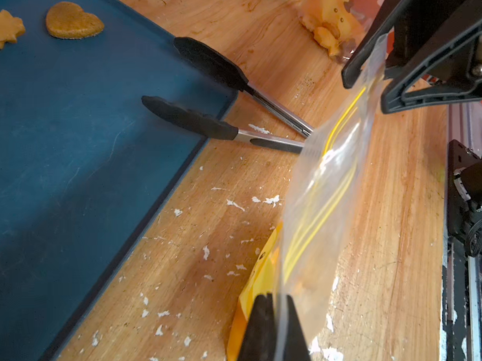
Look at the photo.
sideways offset of the blue tray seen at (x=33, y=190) from fingertips: 19 cm left
forward gap from the gripper tips along the gripper's pointing direction to the blue tray: 11 cm
fingers to the heart seen at (x=70, y=23) forward along the tool axis: 25 cm
gripper-frame in-plane end effector move to the heart seen at (x=70, y=23): 22 cm left / 8 cm up
